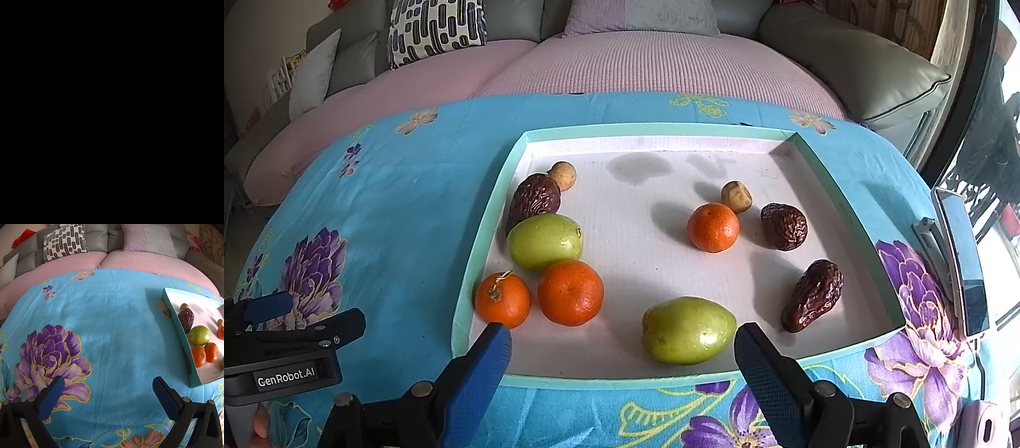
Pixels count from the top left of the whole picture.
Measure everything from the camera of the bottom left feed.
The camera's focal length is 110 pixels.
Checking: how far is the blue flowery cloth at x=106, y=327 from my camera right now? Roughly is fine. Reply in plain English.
Measured from the camera, the blue flowery cloth at x=106, y=327 is 20 centimeters away.

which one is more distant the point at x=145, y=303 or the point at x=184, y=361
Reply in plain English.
Of the pair the point at x=145, y=303 and the point at x=184, y=361, the one farther out is the point at x=145, y=303.

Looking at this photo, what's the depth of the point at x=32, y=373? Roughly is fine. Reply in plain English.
The camera sees the point at x=32, y=373 at a depth of 15 centimeters.

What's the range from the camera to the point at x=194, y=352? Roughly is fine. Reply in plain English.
Relative to the camera, the point at x=194, y=352 sits at a depth of 14 centimeters.

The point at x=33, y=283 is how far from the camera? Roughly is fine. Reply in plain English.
The point at x=33, y=283 appears at a camera distance of 43 centimeters.

